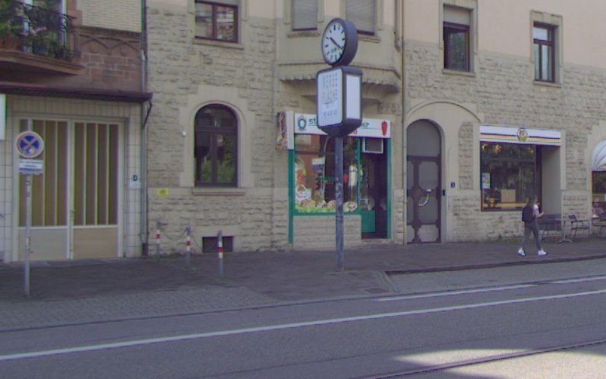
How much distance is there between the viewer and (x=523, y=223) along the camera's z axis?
19.2 m

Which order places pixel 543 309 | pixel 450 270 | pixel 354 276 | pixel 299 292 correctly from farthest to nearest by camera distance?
1. pixel 450 270
2. pixel 354 276
3. pixel 299 292
4. pixel 543 309

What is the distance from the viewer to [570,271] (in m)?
15.6

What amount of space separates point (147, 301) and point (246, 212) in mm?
7272

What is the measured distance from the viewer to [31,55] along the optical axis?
16.6 meters

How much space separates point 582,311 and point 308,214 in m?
11.1

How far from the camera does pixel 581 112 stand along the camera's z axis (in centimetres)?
2496

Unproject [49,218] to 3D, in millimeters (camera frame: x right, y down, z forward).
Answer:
(-5550, 628, 17545)

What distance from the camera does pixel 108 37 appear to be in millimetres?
17864

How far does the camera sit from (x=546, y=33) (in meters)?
24.7

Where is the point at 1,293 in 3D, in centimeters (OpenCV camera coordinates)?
(-459, 154, 1233)

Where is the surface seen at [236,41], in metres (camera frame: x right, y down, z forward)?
(-1.62, -3.61, 19.19)

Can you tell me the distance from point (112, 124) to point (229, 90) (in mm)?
2946

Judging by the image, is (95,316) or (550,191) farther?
(550,191)

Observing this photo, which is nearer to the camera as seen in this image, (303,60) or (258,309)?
(258,309)

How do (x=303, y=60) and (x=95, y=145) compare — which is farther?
(x=303, y=60)

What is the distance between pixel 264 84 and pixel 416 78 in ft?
16.0

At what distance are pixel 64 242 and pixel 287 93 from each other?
6.41 m

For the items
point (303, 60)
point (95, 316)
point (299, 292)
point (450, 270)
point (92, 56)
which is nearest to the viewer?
point (95, 316)

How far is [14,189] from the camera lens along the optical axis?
17.3 m

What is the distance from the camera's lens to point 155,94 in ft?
60.1

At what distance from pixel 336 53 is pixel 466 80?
27.2 feet

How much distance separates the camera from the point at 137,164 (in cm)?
1804
